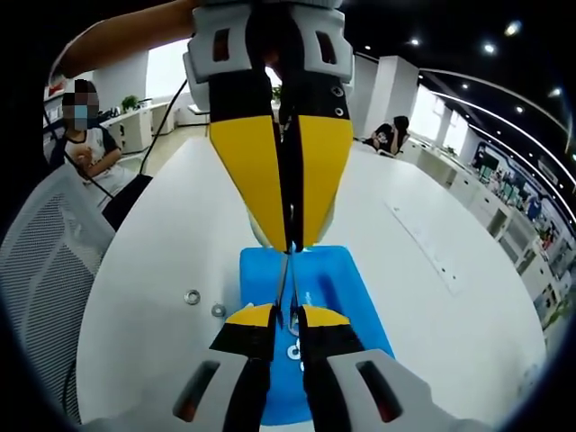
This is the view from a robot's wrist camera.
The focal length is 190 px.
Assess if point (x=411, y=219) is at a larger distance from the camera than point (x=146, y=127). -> No
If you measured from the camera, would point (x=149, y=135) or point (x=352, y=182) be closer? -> Point (x=352, y=182)
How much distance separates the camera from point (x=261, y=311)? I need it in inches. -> 3.6 inches
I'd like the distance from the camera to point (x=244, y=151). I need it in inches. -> 2.2 inches
